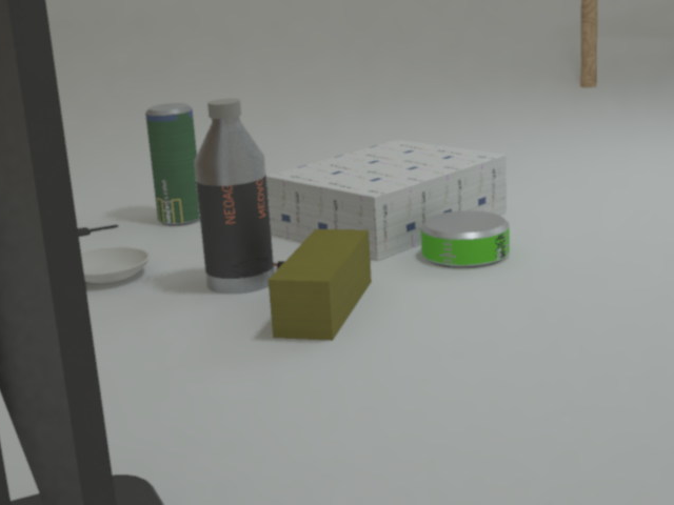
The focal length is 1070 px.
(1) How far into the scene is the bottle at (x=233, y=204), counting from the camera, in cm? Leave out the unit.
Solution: 96.3
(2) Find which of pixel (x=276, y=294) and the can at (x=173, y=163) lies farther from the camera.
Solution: can at (x=173, y=163)
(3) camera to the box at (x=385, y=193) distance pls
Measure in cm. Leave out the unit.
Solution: 104.6
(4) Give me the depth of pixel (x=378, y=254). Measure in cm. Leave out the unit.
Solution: 105.4
